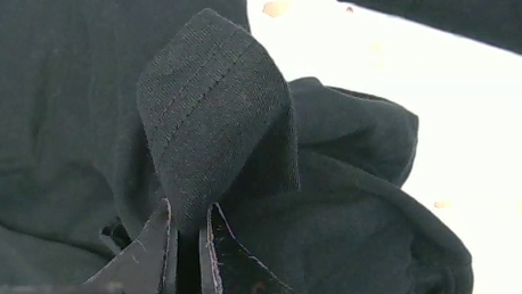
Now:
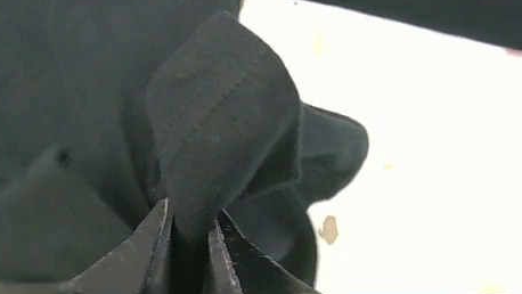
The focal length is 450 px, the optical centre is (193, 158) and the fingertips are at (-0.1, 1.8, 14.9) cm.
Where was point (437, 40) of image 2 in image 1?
[518, 62]
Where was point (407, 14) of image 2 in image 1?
[485, 33]
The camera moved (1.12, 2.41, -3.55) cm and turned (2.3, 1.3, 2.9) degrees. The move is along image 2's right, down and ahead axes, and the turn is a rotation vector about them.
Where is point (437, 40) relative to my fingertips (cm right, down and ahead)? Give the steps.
Same point in image 1: (518, 62)
Lens distortion: small
Corrected for the turn = (518, 62) rotated by (-2.3, -1.3, -2.9) degrees = (495, 66)
Parallax in x = 495 - 437 = 58 px
Pixels from centre = 495 - 193 = 302 px
Depth = (focal length * move right - pixels from centre * move ahead) / parallax = (450 * 1.12 - 302 * (-3.55)) / 58 = (504 - (-1072.1)) / 58 = 1576.1 / 58 = 27.2 cm
Right of the camera = (x - centre x) * depth / focal length = (437 - 193) * 27.2 / 450 = 14.7 cm
Down from the camera = (y - centre y) * depth / focal length = (40 - 158) * 27.2 / 450 = -7.1 cm
From the fingertips = (right, down, depth) - fingertips = (14.7, -7.1, 27.2) - (-0.1, 1.8, 14.9) = (14.8, -8.9, 12.3) cm
Between the fingers? no
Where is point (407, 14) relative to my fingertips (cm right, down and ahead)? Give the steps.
Same point in image 1: (485, 33)
Lens distortion: small
Corrected for the turn = (485, 33) rotated by (-2.3, -1.3, -2.9) degrees = (462, 40)
Parallax in x = 462 - 407 = 55 px
Pixels from centre = 462 - 193 = 269 px
Depth = (focal length * move right - pixels from centre * move ahead) / parallax = (450 * 1.12 - 269 * (-3.55)) / 55 = (504 - (-954.95)) / 55 = 1458.95 / 55 = 26.5 cm
Right of the camera ≈ 12.7 cm
Down from the camera ≈ -8.6 cm
From the fingertips = (right, down, depth) - fingertips = (12.7, -8.6, 26.5) - (-0.1, 1.8, 14.9) = (12.8, -10.4, 11.6) cm
Between the fingers? no
